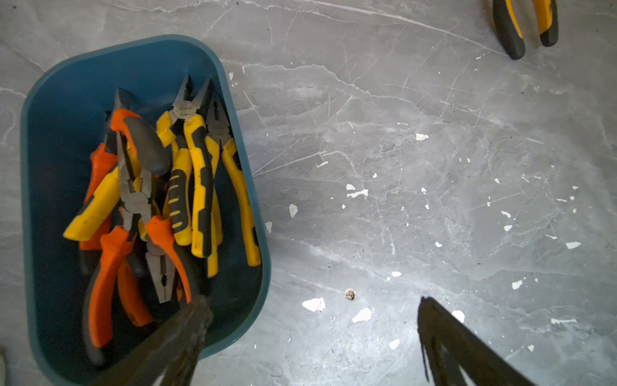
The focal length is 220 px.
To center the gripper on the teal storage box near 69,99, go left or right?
Left.
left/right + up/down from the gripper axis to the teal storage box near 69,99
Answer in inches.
Left 8.7 inches, up 2.6 inches.
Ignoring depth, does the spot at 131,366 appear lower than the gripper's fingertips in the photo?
Yes.
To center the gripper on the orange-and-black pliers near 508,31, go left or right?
Right.
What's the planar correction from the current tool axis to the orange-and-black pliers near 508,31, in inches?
Right 9.6 inches, up 5.0 inches.
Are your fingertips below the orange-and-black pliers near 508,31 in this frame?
Yes.
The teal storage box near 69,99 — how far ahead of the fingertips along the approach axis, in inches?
5.8 inches.
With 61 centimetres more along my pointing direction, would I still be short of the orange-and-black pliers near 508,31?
No.
